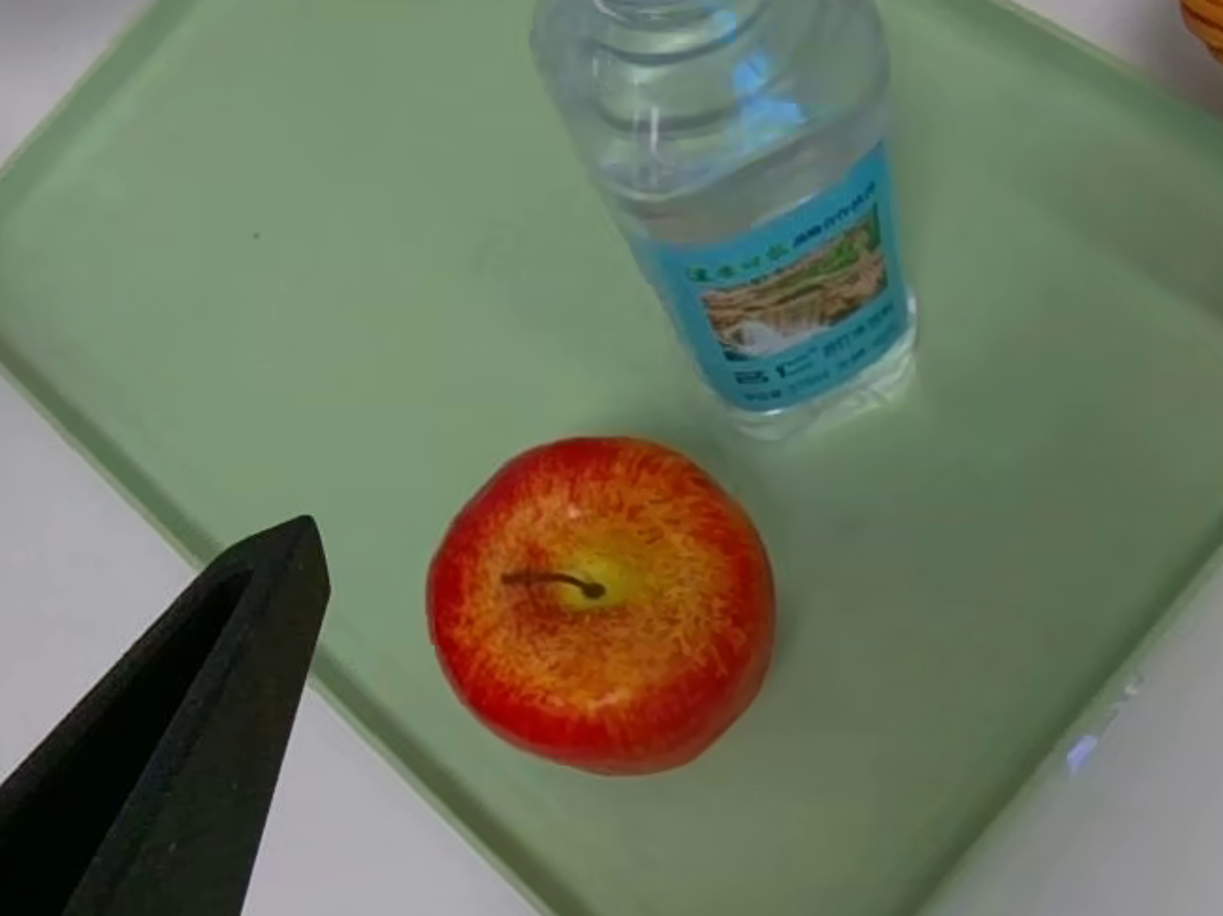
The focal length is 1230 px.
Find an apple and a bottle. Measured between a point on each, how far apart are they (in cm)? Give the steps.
Apple: pixel (604, 578), depth ≈ 26.6 cm
Bottle: pixel (714, 61), depth ≈ 20.3 cm
Difference across the image ≈ 8.8 cm
Depth difference = 26.6 − 20.3 = 6.3 cm
Total distance = √(difference across the image² + depth difference²) = √(8.8² + 6.3²) = 10.8 cm
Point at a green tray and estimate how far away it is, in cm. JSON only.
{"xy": [294, 277], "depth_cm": 38.1}
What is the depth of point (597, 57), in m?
0.209
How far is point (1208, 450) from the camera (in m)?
0.305
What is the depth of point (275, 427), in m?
0.369
